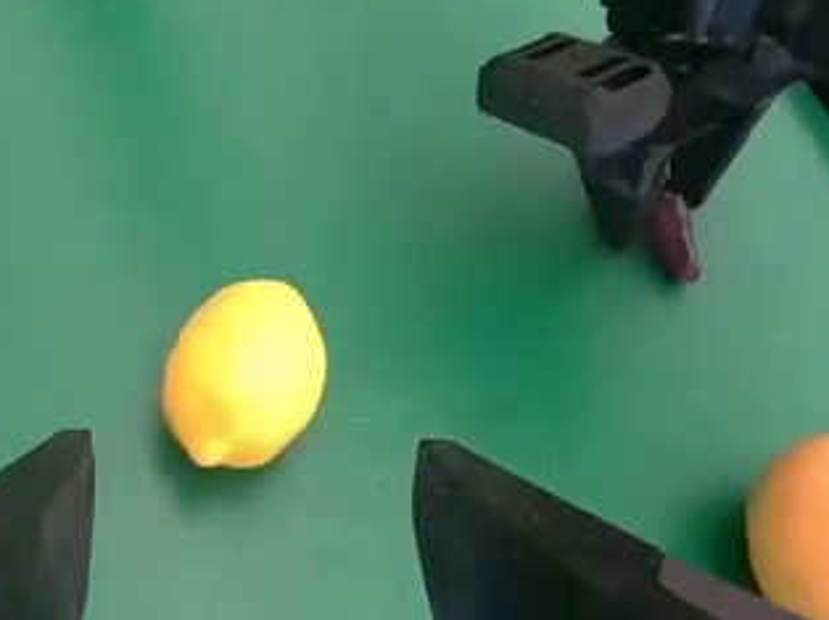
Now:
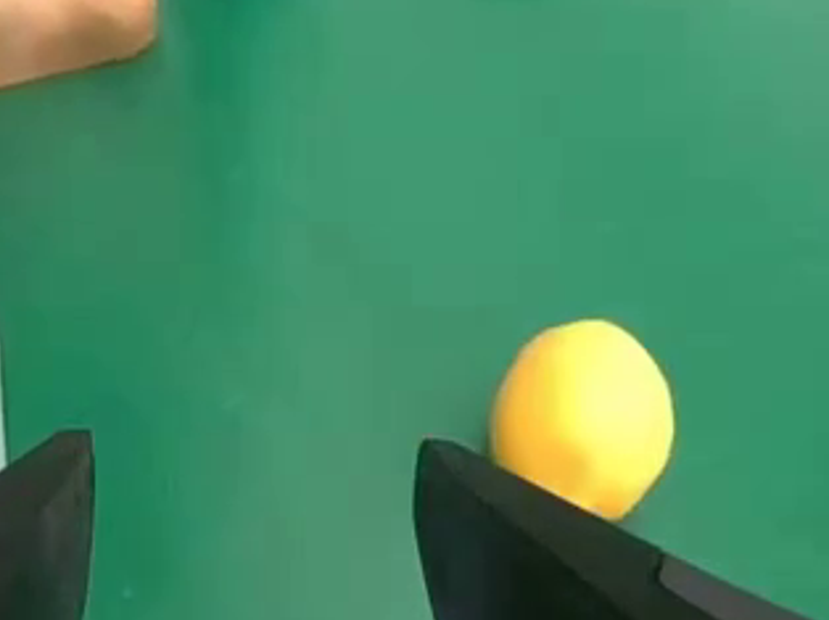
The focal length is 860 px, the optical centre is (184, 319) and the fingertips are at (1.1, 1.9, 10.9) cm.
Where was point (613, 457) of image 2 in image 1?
[263, 412]
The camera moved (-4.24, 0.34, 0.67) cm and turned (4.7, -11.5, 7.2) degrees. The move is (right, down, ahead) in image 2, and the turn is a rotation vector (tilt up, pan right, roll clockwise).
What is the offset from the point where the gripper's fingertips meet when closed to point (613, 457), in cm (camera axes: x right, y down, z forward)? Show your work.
Match in image 1: (263, 412)
Lens distortion: small
With the camera's turn undone = (263, 412) rotated by (-4.7, 11.5, -7.2) degrees = (461, 467)
Shift in x = 461 - 613 = -152 px
Pixels from centre = 461 - 184 = 277 px
Depth = (focal length * move right - pixels from centre * move ahead) / shift = (860 * (-4.24) - 277 * 0.67) / (-152) = (-3646.4 - 185.59) / (-152) = -3831.99 / (-152) = 25.2 cm
Right of the camera = (x - centre x) * depth / focal length = (613 - 184) * 25.2 / 860 = 12.6 cm
Down from the camera = (y - centre y) * depth / focal length = (457 - 319) * 25.2 / 860 = 4.0 cm
From the fingertips = (right, down, depth) - fingertips = (12.6, 4.0, 25.2) - (1.1, 1.9, 10.9) = (11.5, 2.1, 14.3) cm
Between the fingers? no
